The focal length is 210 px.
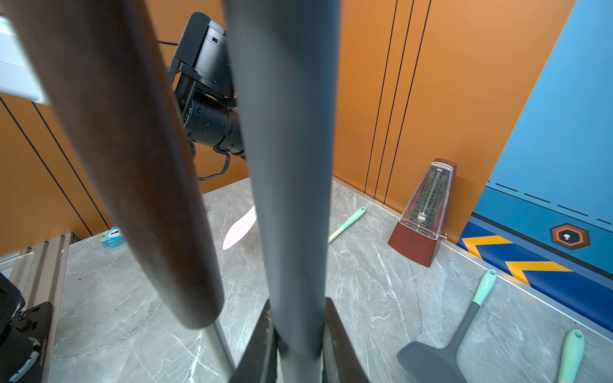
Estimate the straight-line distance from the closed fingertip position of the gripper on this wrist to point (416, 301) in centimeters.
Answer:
40.1

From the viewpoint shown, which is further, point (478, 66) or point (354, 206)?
point (354, 206)

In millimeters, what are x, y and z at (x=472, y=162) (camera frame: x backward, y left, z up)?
(-459, -370, 48)

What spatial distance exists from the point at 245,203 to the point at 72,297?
0.39 metres

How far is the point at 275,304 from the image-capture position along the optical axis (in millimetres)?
73

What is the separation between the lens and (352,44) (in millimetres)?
581

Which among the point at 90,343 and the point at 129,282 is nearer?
the point at 90,343

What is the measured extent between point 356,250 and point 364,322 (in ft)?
0.50

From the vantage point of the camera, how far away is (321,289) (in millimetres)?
72

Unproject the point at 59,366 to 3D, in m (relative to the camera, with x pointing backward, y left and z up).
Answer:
(-0.320, 0.358, -0.250)

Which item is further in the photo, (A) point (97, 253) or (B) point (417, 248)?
(A) point (97, 253)

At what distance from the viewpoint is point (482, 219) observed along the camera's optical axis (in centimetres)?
47.9

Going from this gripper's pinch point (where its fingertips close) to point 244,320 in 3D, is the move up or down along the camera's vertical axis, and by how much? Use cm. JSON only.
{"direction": "down", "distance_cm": 16.6}

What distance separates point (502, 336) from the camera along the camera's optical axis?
35.2cm

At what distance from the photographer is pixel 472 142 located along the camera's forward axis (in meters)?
0.45

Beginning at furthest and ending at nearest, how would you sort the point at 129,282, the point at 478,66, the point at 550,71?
the point at 129,282, the point at 478,66, the point at 550,71

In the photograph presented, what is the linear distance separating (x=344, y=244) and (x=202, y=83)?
421 mm

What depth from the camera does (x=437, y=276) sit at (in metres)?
0.44

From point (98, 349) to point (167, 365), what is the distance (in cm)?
12.0

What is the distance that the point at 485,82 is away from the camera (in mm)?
401

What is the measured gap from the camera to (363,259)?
18.72 inches

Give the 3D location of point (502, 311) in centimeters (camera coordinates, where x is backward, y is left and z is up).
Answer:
(-38.3, -36.2, -20.9)

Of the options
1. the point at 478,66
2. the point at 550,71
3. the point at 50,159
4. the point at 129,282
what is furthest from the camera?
the point at 50,159

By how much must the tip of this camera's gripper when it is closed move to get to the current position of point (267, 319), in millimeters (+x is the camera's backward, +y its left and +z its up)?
(11, 13, 2)

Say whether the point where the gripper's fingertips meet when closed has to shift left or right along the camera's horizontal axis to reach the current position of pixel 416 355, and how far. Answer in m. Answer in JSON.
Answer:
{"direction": "right", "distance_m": 0.168}

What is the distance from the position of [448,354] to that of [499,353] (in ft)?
0.27

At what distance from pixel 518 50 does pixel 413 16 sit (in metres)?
0.20
